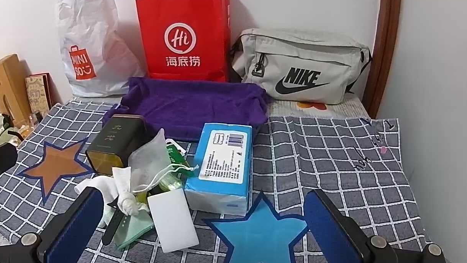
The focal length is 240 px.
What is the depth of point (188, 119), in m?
0.55
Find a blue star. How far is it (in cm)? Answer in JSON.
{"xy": [259, 240], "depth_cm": 29.8}
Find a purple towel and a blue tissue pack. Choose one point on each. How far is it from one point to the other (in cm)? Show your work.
Purple towel: at (179, 107), depth ≈ 59.8 cm
Blue tissue pack: at (219, 186), depth ≈ 32.2 cm
Gap in the image plane ≈ 15.3 cm
Depth gap = 59.8 - 32.2 = 27.6 cm
Straight-line distance = √(gap in the image plane² + depth gap²) = √(15.3² + 27.6²) = 31.6 cm
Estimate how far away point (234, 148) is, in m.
0.38
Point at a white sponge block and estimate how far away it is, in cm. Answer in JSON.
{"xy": [176, 233], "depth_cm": 28.1}
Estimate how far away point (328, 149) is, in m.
0.44
